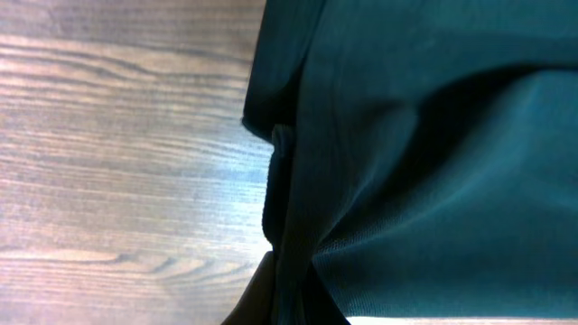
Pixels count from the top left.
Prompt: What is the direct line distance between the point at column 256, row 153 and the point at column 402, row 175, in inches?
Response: 3.4 in

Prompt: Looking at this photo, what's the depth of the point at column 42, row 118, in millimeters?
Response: 169 mm

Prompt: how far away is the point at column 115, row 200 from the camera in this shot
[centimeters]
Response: 20.3 cm

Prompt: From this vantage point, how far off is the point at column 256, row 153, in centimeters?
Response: 17.9 cm

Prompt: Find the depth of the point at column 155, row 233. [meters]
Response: 0.220 m

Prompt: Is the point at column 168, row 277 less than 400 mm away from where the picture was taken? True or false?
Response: True

